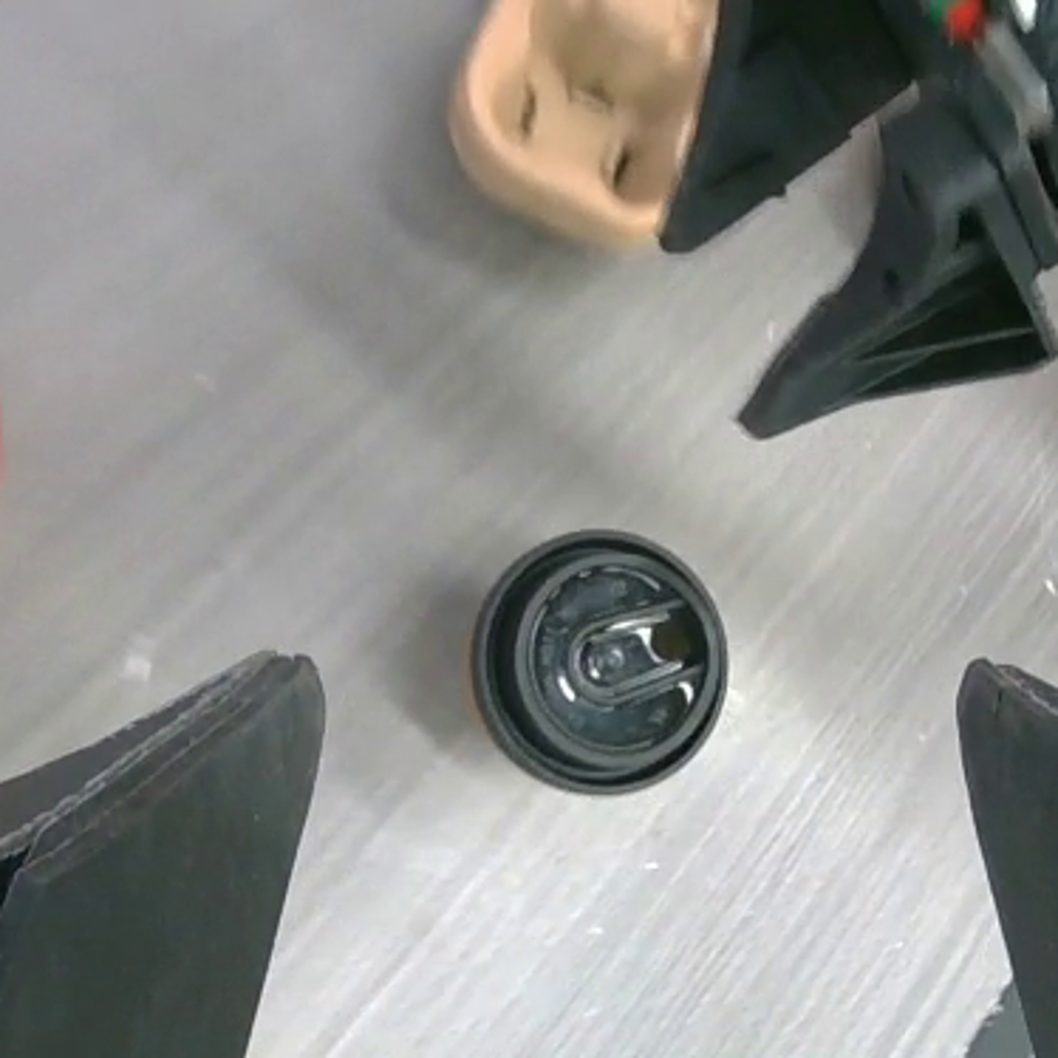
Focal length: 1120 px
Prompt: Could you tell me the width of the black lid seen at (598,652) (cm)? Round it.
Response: 8 centimetres

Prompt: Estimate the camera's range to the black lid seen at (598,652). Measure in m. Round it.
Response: 0.36 metres

